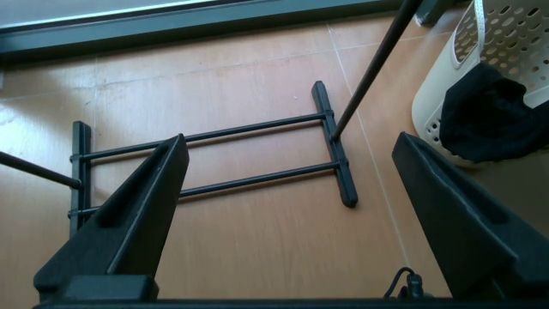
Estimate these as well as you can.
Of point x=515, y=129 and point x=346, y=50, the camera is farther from point x=346, y=50.
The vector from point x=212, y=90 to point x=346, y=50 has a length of 491 millimetres.
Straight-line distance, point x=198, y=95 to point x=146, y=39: 279 millimetres.
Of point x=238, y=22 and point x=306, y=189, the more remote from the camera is point x=238, y=22.
